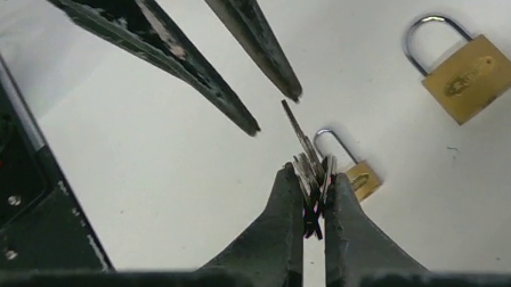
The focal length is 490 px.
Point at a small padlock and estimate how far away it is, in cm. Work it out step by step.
Location: (477, 73)
Opposite edges: (427, 89), (481, 36)
Span in the image = √((481 - 427)² + (89 - 36)²) = 76 px
True span ≈ 6.4 cm
Distance = focal length × true span / span in the image = 490 × 6.4 / 76 = 41.3 cm
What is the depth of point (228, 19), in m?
0.143
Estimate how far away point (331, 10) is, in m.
0.479
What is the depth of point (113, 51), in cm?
53.0
